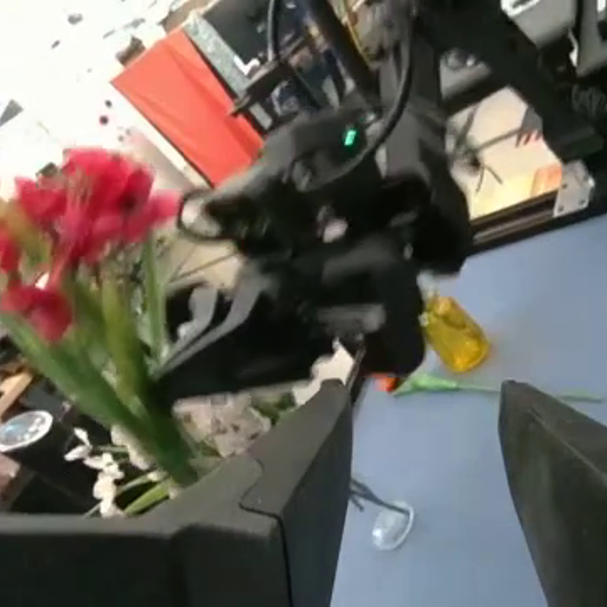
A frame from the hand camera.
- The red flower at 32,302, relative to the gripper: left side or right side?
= left
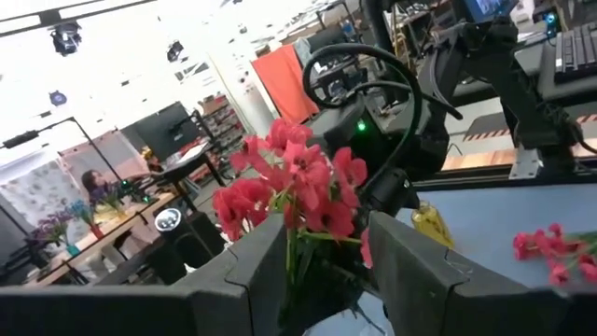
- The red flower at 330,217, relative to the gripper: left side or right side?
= right
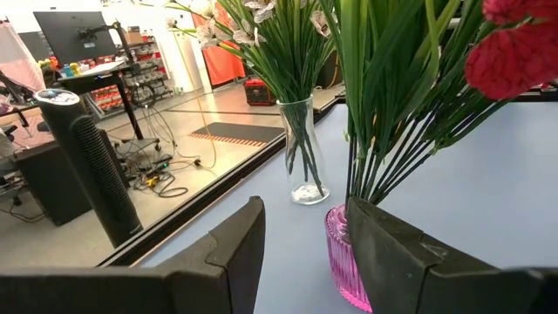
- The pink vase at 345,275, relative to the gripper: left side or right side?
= right
